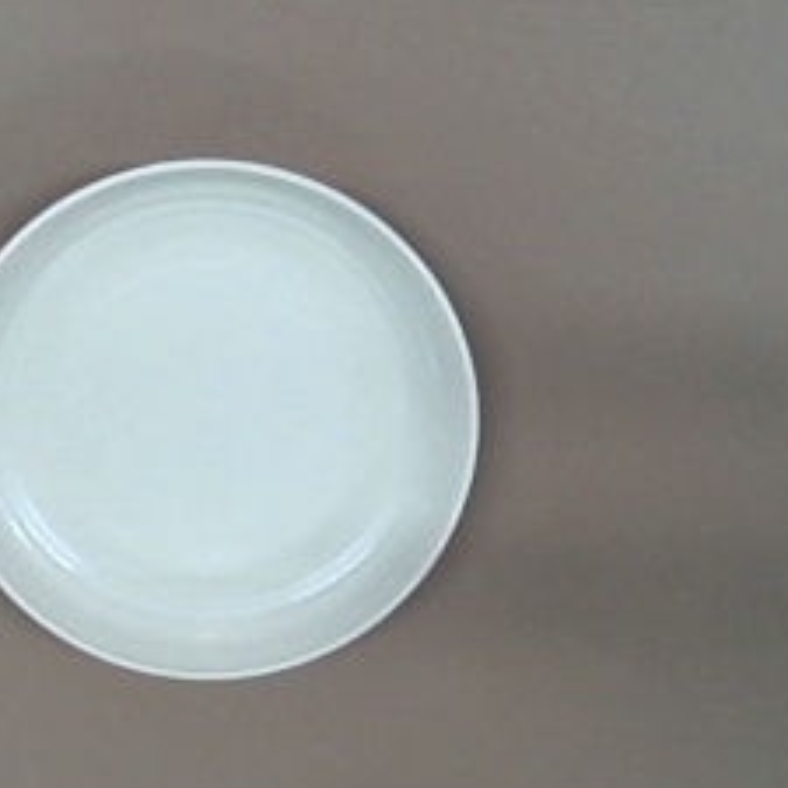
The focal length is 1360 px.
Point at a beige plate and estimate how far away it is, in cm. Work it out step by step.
Pixel: (208, 418)
Edges: (208, 162), (208, 681)
Span in the image = 681 - 162 = 519 px
True span ≈ 20.0 cm
Depth = focal length * true span / span in the image = 1360 * 20.0 / 519 = 52.4 cm
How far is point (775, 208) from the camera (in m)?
0.501
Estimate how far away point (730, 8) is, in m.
0.484
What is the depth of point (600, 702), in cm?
55.1
